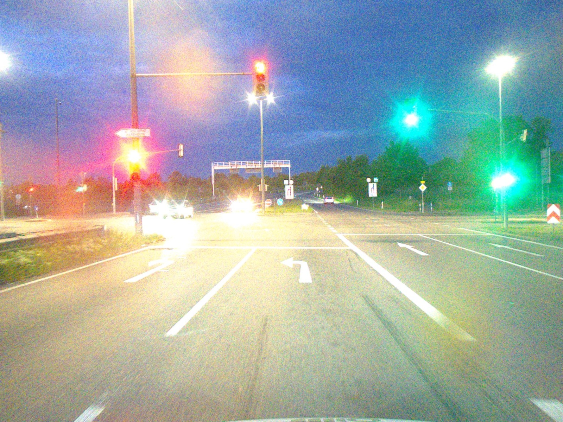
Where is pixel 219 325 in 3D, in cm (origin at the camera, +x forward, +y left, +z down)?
(731, 79, 140)

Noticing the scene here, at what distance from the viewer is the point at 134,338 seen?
6628 millimetres

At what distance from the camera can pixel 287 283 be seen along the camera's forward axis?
36.4 feet

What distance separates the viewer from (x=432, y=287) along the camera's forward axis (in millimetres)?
10492

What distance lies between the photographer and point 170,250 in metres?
19.1

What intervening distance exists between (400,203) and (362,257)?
2442 inches

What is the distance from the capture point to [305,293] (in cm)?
980

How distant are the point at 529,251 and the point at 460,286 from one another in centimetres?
847

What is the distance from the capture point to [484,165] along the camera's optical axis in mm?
70284

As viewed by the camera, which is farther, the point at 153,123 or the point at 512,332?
the point at 153,123

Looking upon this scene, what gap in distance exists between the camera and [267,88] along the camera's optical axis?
2258 cm

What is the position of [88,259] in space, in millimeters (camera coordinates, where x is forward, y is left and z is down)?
(15280, 5104, 1217)

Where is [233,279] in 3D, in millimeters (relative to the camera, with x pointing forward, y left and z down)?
(11764, 986, 1348)

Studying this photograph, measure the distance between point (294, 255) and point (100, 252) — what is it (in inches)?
218

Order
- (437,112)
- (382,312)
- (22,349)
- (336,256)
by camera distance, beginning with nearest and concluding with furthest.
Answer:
(22,349)
(382,312)
(336,256)
(437,112)

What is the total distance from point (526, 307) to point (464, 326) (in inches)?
78.4

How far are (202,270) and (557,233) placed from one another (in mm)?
17836

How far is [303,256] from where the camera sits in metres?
16.6

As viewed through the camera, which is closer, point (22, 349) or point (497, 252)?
point (22, 349)

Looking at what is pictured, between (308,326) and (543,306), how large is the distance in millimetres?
3949

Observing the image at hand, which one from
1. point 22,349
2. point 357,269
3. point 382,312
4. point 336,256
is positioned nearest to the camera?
point 22,349

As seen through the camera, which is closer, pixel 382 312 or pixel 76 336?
pixel 76 336

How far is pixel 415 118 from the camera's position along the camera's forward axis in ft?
96.9
